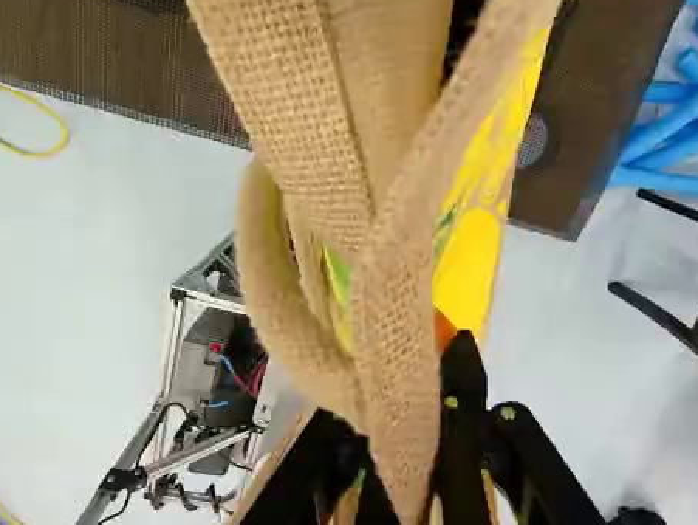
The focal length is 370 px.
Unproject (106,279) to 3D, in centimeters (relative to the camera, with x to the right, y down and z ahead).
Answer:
(-76.2, 5.1, 134.9)

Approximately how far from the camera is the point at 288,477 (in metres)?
0.108

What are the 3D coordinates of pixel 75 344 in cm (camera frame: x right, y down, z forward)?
(-91.7, 27.8, 145.8)

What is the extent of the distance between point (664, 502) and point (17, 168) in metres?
3.092

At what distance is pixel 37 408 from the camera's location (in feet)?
5.189

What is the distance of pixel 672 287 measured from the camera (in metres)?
1.197

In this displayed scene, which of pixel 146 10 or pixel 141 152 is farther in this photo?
pixel 141 152

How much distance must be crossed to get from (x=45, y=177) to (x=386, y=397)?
1439 millimetres

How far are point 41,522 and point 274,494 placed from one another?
2425mm

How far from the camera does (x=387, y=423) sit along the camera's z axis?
4.54 inches

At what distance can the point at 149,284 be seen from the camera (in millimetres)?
1344

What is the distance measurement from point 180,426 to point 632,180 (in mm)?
1248

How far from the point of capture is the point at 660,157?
889 mm

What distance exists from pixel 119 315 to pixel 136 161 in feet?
1.753

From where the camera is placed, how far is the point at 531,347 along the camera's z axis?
4.402 feet

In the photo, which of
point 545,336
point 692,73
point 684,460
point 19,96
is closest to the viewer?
point 692,73

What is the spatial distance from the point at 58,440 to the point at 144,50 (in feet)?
5.714

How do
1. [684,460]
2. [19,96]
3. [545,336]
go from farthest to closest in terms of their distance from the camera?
[684,460], [545,336], [19,96]

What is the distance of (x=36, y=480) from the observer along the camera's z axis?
1.743 m

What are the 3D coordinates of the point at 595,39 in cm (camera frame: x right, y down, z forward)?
(29.4, -27.0, 38.7)

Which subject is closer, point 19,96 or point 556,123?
point 556,123

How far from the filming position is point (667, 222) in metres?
1.106

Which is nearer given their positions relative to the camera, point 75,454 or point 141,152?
point 141,152
